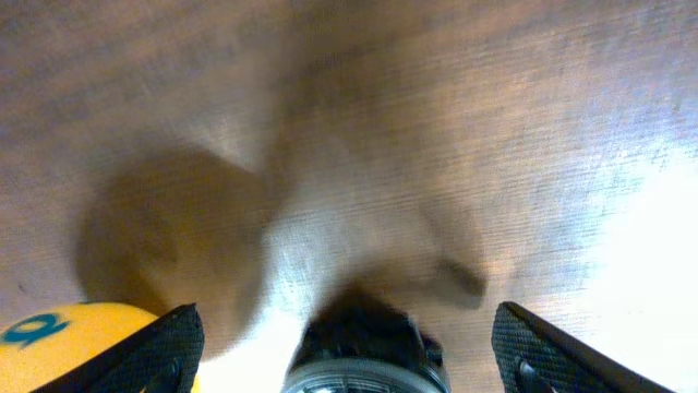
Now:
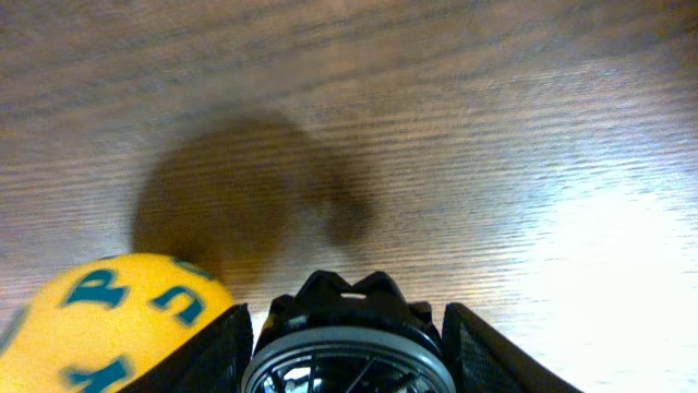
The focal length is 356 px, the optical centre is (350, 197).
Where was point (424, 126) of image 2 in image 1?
[465, 102]
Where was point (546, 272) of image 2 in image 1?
[641, 276]
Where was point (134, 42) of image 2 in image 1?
[112, 40]
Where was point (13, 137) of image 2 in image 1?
[11, 162]
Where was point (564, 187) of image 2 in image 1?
[663, 164]
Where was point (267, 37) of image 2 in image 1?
[259, 13]
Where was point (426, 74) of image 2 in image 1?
[463, 34]
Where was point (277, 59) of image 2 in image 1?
[274, 39]
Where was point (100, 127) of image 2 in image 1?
[93, 143]
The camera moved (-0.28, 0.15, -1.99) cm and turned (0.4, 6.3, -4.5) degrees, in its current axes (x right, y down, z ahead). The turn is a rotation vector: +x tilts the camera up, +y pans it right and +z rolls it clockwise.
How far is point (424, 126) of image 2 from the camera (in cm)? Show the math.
In image 1: (465, 102)
Lens distortion: small
With the camera's turn undone = (465, 102) rotated by (-0.4, -6.3, 4.5) degrees = (430, 115)
Parallax in y = 115 - 126 = -11 px
Pixels from centre = 115 - 197 = -82 px
Depth = (focal length * move down - pixels from centre * move ahead) / parallax = (356 * 0.15 - (-82) * (-1.99)) / (-11) = (53.4 - 163.18) / (-11) = -109.78 / (-11) = 10.0 cm
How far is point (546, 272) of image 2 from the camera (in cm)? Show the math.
In image 1: (641, 276)
Lens distortion: small
With the camera's turn undone = (641, 276) rotated by (-0.4, -6.3, 4.5) degrees = (575, 292)
Parallax in x = 575 - 546 = 29 px
Pixels from centre = 575 - 350 = 225 px
Depth = (focal length * move right - pixels from centre * move ahead) / parallax = (356 * (-0.28) - 225 * (-1.99)) / 29 = (-99.68 - (-447.75)) / 29 = 348.07 / 29 = 12.0 cm
